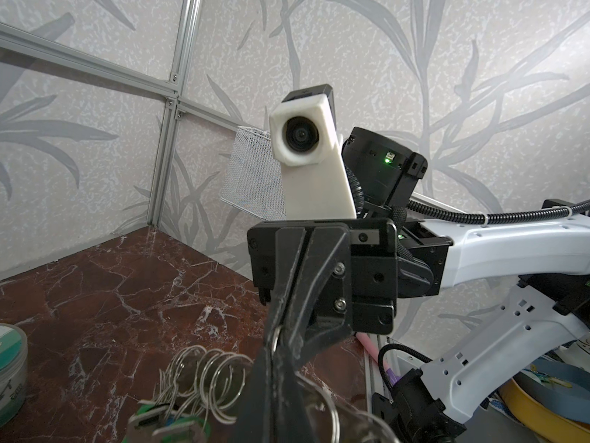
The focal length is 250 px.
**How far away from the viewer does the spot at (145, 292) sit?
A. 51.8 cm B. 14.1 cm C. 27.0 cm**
A

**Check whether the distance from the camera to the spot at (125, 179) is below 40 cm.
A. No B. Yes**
A

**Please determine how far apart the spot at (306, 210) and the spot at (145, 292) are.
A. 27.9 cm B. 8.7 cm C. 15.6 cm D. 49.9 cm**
D

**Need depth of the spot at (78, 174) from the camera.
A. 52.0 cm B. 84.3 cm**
A

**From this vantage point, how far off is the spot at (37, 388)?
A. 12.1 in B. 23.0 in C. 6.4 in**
A

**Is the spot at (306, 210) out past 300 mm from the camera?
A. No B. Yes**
A

